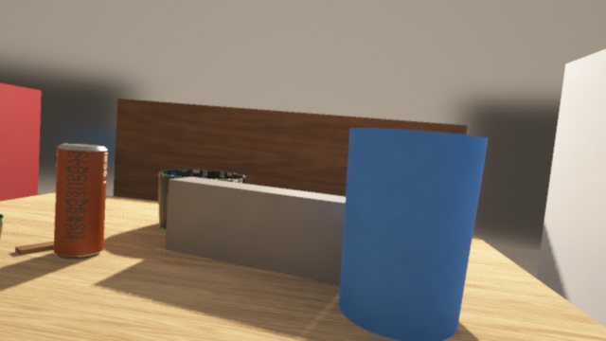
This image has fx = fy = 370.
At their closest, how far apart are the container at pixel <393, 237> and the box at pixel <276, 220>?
About 1.1 cm
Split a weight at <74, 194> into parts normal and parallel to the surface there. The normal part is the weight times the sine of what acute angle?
About 0°
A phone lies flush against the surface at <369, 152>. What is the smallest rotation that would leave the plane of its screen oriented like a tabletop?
About 88°
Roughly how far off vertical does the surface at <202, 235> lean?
About 0°
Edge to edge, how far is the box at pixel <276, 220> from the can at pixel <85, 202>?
About 7.4 cm
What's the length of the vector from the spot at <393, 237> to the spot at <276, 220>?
About 17.5 cm
